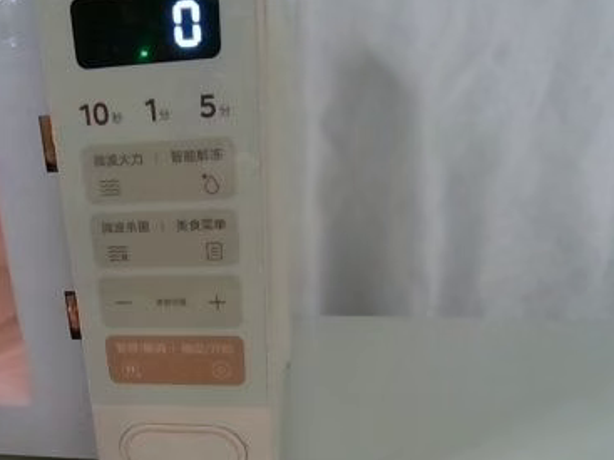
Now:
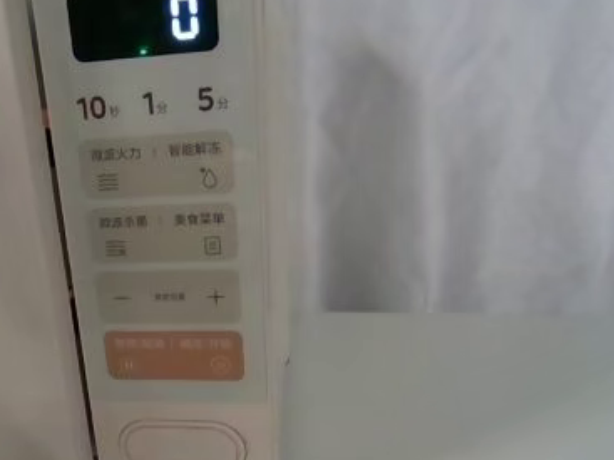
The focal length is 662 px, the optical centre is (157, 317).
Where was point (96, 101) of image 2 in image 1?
[99, 107]
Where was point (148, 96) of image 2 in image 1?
[150, 102]
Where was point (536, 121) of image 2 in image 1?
[536, 126]
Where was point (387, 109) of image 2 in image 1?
[388, 114]
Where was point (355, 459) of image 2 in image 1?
out of view
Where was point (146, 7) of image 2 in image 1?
[148, 14]
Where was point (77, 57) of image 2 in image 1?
[80, 64]
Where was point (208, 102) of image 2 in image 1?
[210, 109]
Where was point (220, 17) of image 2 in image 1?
[222, 25]
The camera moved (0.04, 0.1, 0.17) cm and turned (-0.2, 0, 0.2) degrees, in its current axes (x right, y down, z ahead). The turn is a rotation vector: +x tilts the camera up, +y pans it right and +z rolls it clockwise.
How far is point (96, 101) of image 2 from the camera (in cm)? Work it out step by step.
Match in image 1: (99, 107)
Lens distortion: small
Corrected for the turn = (99, 107) rotated by (0.2, 0, -0.2) degrees = (98, 105)
Shift in y = 105 - 101 = 4 px, too small to triangulate
Depth ≈ 24.1 cm
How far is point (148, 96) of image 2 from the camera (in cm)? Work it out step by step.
Match in image 1: (150, 102)
Lens distortion: small
Corrected for the turn = (150, 102) rotated by (0.2, 0, -0.2) degrees = (149, 99)
Shift in y = 99 - 96 = 3 px, too small to triangulate
Depth ≈ 23.7 cm
